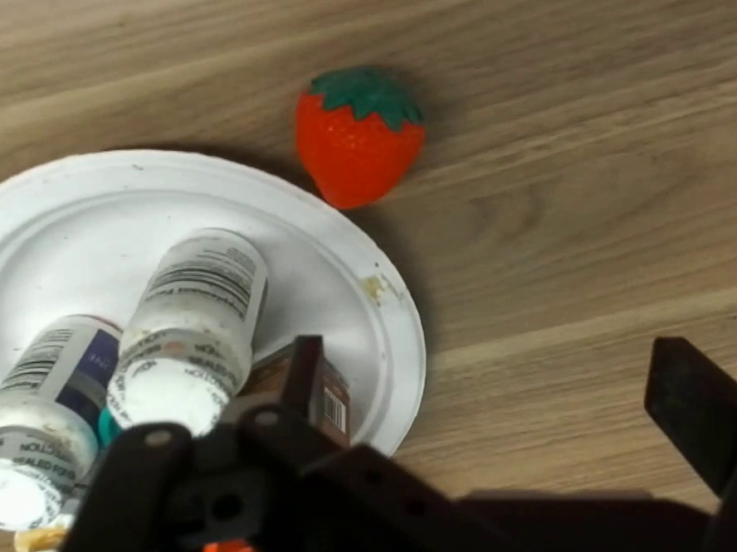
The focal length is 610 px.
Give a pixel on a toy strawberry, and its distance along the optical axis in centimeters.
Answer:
[358, 142], 19.9 centimeters

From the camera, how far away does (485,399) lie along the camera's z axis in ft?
1.038

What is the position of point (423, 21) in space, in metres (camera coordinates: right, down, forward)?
(0.020, -0.092, 0.220)

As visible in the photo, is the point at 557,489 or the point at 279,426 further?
the point at 557,489

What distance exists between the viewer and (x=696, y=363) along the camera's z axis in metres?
0.138

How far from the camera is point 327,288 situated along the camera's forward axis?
0.899 feet

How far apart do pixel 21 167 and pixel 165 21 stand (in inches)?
3.38

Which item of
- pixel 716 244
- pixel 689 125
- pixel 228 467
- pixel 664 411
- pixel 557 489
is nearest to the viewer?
pixel 228 467

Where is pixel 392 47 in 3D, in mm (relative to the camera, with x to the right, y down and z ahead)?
(9, -84, 224)

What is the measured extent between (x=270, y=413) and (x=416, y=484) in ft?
0.119

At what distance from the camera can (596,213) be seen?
0.859 feet

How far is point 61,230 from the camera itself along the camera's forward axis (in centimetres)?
25.1

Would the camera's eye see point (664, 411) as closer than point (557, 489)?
Yes

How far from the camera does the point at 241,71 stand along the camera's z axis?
0.227 metres

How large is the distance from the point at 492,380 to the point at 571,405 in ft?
0.155

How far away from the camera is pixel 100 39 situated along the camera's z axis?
0.723ft

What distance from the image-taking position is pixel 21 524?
0.229 m

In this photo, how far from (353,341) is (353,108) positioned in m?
0.126
